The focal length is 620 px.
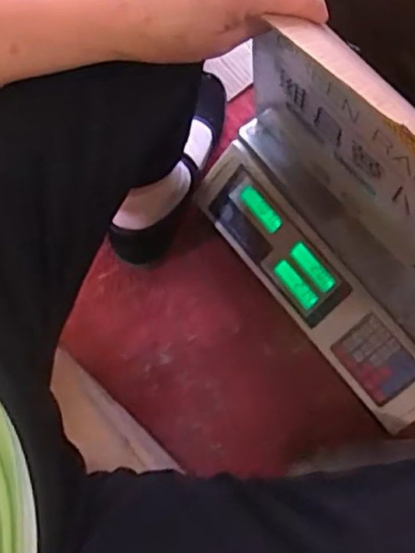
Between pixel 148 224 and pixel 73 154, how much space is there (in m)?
0.263

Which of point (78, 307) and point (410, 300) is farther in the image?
point (78, 307)

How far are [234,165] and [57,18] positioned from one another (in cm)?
39.5

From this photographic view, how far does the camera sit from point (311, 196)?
626 millimetres

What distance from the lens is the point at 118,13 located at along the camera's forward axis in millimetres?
293

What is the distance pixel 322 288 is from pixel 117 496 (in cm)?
31.0

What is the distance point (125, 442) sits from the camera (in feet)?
1.734

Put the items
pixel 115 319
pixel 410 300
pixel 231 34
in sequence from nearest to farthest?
pixel 231 34, pixel 410 300, pixel 115 319

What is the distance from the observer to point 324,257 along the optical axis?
25.42 inches

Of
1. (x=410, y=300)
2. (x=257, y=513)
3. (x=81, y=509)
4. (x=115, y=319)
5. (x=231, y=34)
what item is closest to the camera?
(x=231, y=34)

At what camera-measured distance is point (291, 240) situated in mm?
665

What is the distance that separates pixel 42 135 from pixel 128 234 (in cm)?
29.9

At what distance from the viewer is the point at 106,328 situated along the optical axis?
74.0 cm

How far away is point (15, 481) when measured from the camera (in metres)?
0.360

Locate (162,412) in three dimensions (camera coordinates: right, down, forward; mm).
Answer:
(-43, 136, 724)

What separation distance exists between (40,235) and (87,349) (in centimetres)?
34.0

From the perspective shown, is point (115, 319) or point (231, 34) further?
point (115, 319)

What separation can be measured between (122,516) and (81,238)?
16.7 centimetres

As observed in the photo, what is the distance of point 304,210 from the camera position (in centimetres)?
63.8

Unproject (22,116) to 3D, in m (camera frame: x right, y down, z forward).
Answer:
(-0.111, -0.099, 0.383)

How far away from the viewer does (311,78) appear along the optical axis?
451 millimetres

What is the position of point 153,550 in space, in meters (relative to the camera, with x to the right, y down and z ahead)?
(-0.025, 0.140, 0.379)
